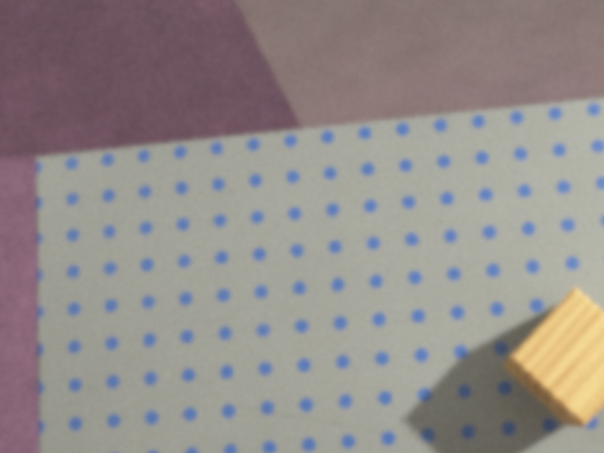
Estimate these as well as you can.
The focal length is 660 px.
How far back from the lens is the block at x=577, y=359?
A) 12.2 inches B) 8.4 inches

B)

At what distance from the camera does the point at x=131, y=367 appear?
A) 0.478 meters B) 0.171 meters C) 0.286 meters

C)

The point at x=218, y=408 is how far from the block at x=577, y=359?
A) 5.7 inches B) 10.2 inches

A)

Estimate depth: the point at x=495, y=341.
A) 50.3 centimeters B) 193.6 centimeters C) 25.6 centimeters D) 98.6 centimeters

C)

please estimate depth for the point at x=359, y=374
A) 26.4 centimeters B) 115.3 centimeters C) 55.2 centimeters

A)

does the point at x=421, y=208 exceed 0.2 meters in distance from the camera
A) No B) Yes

B)

